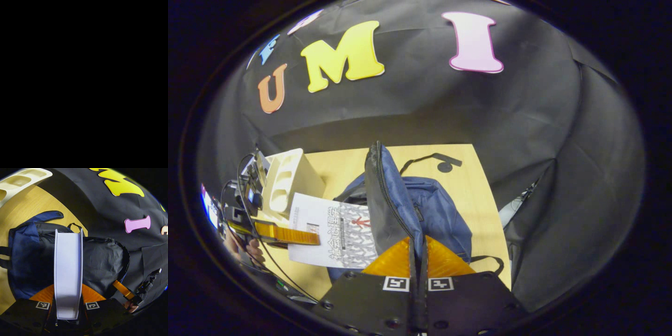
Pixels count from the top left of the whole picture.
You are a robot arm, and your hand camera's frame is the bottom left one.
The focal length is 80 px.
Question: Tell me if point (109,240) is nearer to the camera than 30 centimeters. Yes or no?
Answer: Yes

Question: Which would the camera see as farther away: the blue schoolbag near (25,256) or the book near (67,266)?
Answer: The blue schoolbag is farther.

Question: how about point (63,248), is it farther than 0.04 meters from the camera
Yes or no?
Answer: Yes

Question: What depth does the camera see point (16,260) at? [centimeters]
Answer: It's 13.2 centimeters away.

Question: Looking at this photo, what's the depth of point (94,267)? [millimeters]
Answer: Estimated at 206 millimeters.

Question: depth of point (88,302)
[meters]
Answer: Looks like 0.074 meters.

